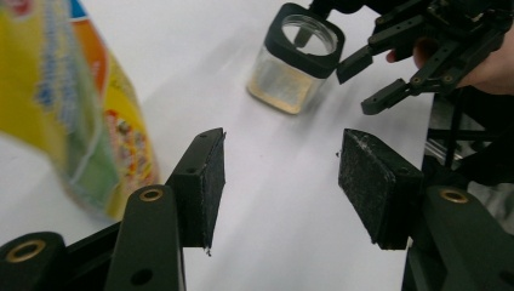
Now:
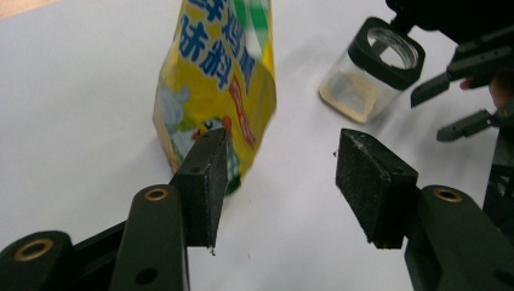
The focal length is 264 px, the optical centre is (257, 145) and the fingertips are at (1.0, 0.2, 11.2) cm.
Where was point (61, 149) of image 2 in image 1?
out of view
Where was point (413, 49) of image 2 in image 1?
[332, 33]
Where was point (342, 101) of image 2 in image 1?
[273, 93]
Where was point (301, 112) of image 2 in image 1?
[228, 110]
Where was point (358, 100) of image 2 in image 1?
[290, 90]
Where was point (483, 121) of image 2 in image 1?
[401, 91]
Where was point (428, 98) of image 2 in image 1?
[355, 74]
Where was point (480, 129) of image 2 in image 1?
[401, 98]
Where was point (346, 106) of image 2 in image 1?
[277, 98]
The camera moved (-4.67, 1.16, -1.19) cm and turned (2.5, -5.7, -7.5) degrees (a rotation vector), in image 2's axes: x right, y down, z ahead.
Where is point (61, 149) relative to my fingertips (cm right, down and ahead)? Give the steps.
In image 1: out of view, so can't triangulate
Depth by eye ≈ 21.0 cm
Right of the camera ≈ -15.8 cm
Down from the camera ≈ 0.3 cm
From the fingertips = (right, down, depth) − fingertips = (-15.8, 0.3, 21.0) − (1.0, 0.2, 11.2) = (-16.8, 0.1, 9.8) cm
Between the fingers? no
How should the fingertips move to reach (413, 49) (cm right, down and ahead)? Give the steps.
In image 1: (332, 33)
Lens distortion: small
Without the rotation = (332, 33) rotated by (-2.5, 5.7, 7.5) degrees = (373, 55)
Disparity in x = 373 − 413 = -40 px
Pixels from centre = 373 − 257 = 116 px
Depth = (focal length × move right − pixels from centre × move ahead) ÷ disparity = (264 × (-4.67) − 116 × (-1.19)) ÷ (-40) = (-1232.88 − (-138.04)) ÷ (-40) = -1094.84 ÷ (-40) = 27.4 cm
Right of the camera ≈ 16.4 cm
Down from the camera ≈ -10.2 cm
From the fingertips = (right, down, depth) − fingertips = (16.4, -10.2, 27.4) − (1.0, 0.2, 11.2) = (15.4, -10.4, 16.2) cm
Between the fingers? no
